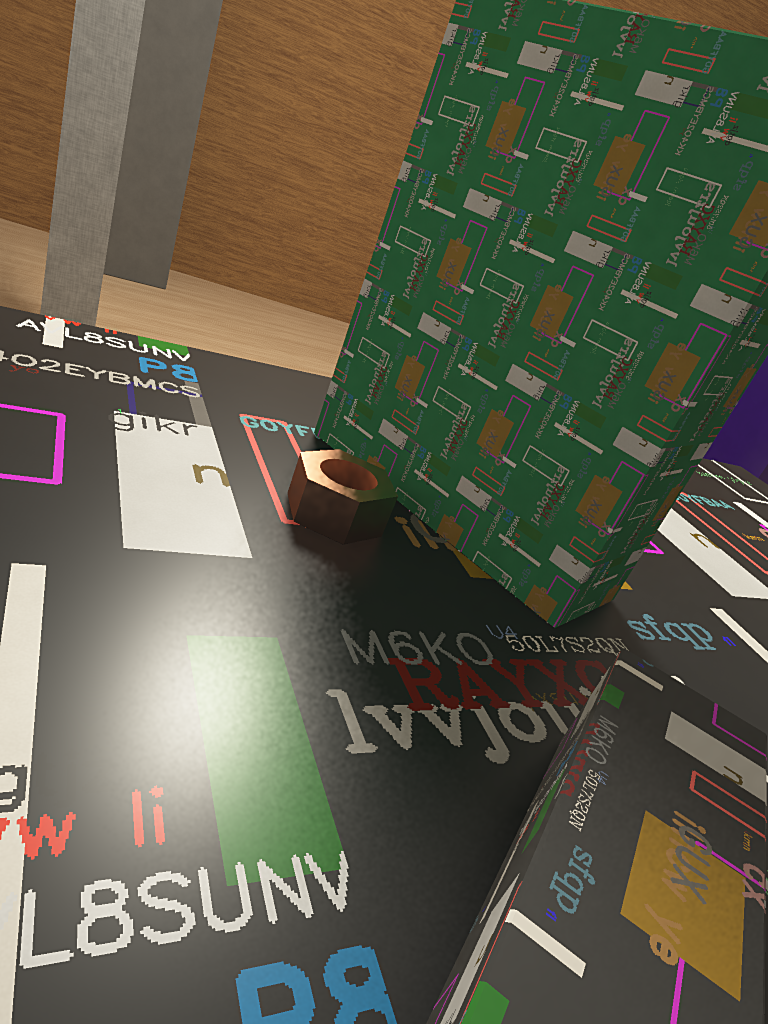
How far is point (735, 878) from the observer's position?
0.14 metres

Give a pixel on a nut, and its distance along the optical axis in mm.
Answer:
(338, 502), 263 mm

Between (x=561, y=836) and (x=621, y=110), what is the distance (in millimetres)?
226

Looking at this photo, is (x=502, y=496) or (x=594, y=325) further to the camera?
(x=502, y=496)

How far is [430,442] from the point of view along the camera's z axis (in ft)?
0.99

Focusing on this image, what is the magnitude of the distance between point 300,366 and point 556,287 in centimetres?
224.2

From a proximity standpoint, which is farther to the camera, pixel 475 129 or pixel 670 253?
pixel 475 129

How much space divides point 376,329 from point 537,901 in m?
0.25

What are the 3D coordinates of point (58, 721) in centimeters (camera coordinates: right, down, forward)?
(-7.6, 4.9, 15.9)

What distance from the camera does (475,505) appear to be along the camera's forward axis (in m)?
0.29

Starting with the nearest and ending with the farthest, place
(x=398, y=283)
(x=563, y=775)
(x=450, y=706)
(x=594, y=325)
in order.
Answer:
(x=563, y=775) < (x=450, y=706) < (x=594, y=325) < (x=398, y=283)

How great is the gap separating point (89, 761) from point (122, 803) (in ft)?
0.04

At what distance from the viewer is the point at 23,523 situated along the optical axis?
21.5 centimetres

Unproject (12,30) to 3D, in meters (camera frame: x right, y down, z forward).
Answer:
(-1.319, -1.709, 2.417)

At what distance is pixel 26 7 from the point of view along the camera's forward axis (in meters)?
2.39

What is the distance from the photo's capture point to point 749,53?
0.665 ft

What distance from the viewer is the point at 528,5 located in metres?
0.25

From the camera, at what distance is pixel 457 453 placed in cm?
29.3
